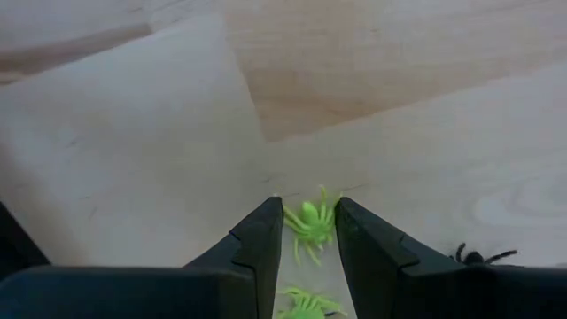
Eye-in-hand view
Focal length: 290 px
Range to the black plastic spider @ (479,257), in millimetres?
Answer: Roughly 119 millimetres from the viewpoint.
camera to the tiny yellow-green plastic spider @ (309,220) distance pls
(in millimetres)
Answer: That's 110 millimetres.
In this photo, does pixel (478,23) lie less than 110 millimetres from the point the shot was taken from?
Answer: Yes.
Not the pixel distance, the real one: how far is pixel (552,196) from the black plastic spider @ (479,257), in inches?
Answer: 1.4 inches
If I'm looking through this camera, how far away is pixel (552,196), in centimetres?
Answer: Close to 10.8 centimetres.
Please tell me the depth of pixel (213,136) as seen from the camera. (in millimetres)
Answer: Close to 98 millimetres.
